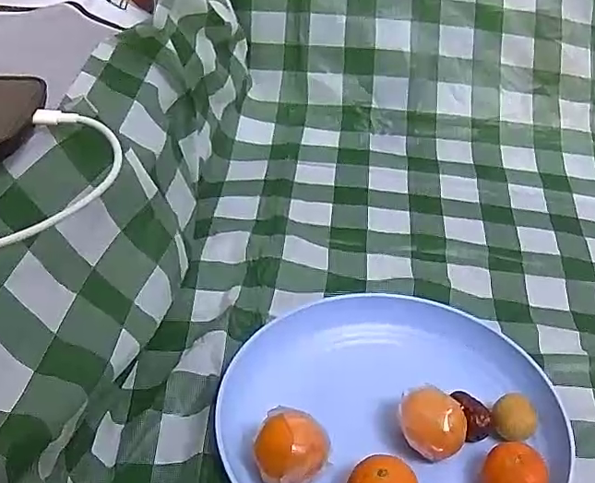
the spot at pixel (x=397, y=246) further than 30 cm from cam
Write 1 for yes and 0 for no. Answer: 1
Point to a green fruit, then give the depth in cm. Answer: no green fruit visible
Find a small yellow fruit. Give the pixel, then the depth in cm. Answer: (x=513, y=417), 37 cm
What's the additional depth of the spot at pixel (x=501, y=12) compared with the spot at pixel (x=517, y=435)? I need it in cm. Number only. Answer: 27
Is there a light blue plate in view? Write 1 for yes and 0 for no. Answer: 1
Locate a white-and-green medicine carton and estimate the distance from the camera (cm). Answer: not in this picture
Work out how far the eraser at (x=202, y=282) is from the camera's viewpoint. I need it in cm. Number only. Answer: no eraser in view
